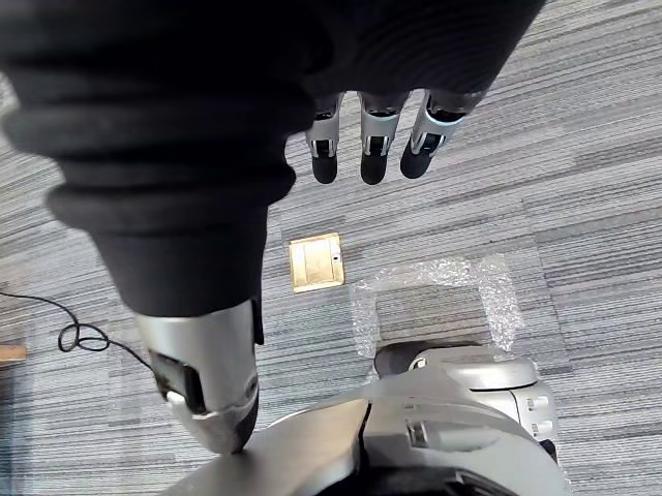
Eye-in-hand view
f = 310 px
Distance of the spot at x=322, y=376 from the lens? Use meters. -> That's 0.605 meters.
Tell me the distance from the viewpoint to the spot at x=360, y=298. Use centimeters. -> That's 61.5 centimeters.
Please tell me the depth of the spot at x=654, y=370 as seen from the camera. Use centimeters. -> Estimated at 48.1 centimeters.
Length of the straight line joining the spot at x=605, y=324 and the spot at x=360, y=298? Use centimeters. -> I get 40.6 centimeters.
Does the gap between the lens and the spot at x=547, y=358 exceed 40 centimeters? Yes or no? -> Yes.
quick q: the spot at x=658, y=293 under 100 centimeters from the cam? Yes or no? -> Yes.
